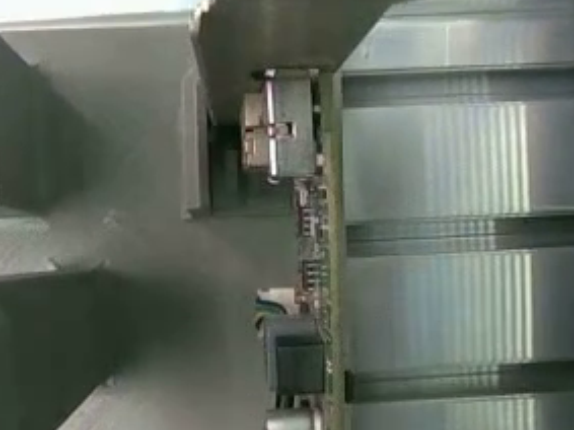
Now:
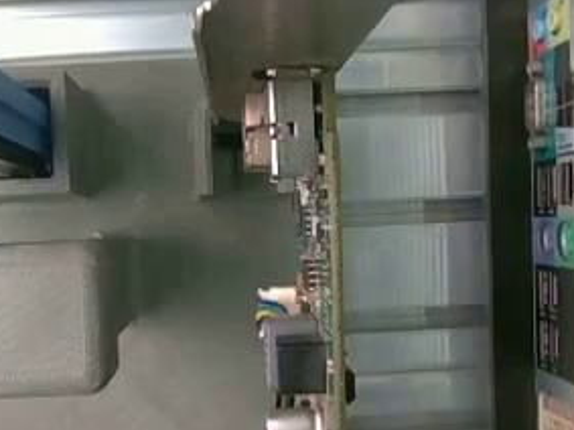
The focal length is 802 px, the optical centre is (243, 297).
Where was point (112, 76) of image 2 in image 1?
[75, 47]
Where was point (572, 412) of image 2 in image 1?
out of view
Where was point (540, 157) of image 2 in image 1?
out of view
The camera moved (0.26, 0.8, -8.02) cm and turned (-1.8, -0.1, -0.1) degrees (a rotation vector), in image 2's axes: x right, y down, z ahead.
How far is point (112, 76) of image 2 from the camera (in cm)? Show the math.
Same point in image 1: (75, 47)
Lens distortion: small
With the camera's turn undone = (75, 47) rotated by (1.8, 0.1, 0.1) degrees = (75, 19)
Disparity in y = 19 - 76 = -57 px
Pixels from centre = 19 - 297 = -278 px
Depth = (focal length * move down - pixels from centre * move ahead) / disparity = (802 * 0.8 - (-278) * (-8.02)) / (-57) = (641.6 - 2229.56) / (-57) = -1587.96 / (-57) = 27.9 cm
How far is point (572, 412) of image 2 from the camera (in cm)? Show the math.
Same point in image 1: out of view, so can't triangulate
Depth by eye: about 25.4 cm
